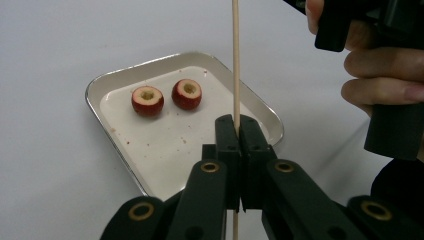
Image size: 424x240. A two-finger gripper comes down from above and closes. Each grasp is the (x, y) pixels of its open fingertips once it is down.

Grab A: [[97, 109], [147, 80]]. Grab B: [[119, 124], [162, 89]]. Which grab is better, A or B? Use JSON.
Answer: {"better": "B", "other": "misses"}

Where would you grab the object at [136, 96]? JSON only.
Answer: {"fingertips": [[129, 91], [169, 125]]}

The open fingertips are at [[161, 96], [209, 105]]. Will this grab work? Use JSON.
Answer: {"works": true}

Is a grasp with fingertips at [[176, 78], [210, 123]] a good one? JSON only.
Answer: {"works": true}

